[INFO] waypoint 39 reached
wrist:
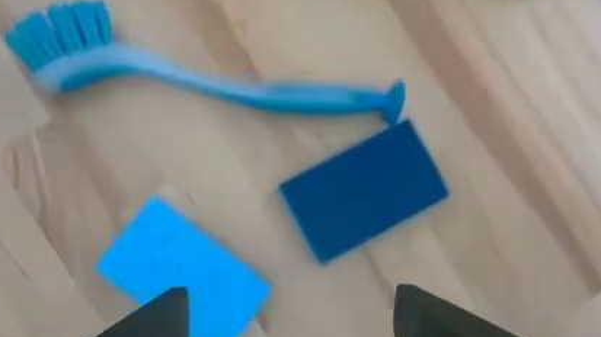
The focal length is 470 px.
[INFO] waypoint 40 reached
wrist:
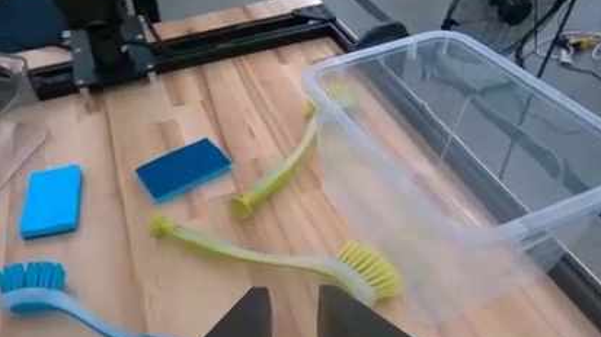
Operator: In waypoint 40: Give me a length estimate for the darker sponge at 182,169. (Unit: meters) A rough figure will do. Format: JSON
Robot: {"value_m": 0.11}
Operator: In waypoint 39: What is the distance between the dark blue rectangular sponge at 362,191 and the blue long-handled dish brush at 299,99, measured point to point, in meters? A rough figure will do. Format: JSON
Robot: {"value_m": 0.08}
